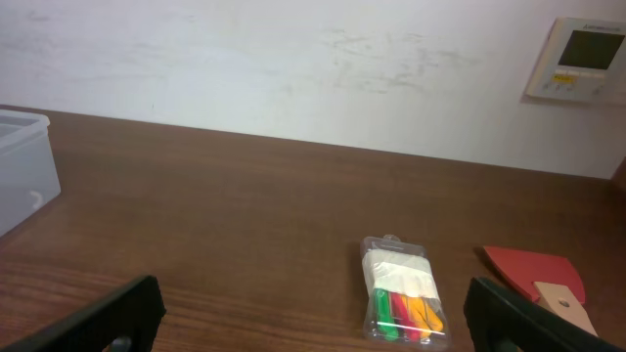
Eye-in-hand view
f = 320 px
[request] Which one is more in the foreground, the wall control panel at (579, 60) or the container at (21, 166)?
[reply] The container
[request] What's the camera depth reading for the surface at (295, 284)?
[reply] Approximately 31.2 cm
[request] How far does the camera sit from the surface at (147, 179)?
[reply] Approximately 45.3 cm
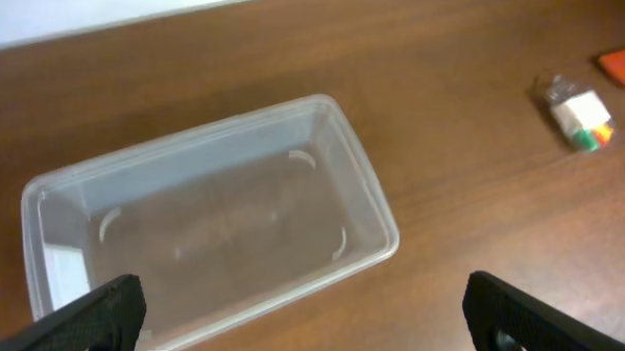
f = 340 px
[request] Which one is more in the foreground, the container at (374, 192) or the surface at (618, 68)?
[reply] The container at (374, 192)
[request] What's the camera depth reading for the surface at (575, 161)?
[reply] Approximately 51.3 cm
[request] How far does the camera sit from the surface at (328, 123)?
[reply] Approximately 39.0 cm
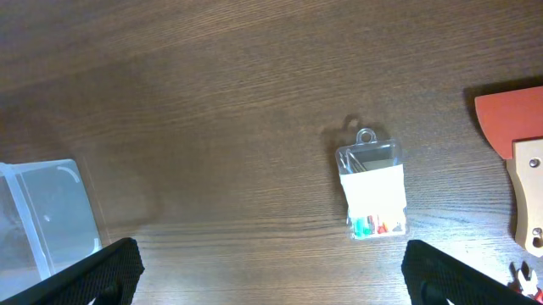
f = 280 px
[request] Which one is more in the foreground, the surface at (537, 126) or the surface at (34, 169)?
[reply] The surface at (537, 126)
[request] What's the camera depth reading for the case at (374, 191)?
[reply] Approximately 29.8 cm
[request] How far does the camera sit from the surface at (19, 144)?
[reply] Approximately 42.1 cm
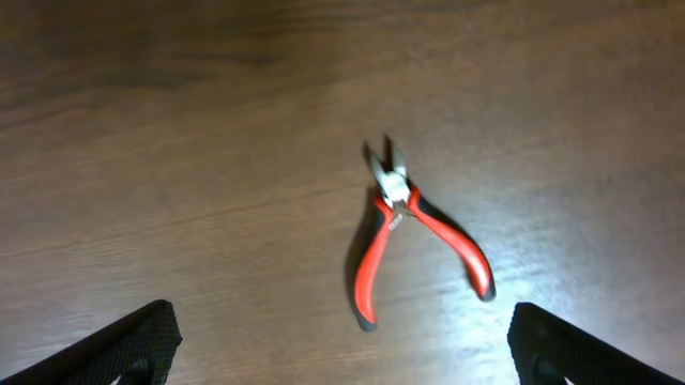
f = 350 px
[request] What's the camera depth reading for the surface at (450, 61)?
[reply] Approximately 18.0 cm
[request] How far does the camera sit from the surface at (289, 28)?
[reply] Approximately 17.8 cm
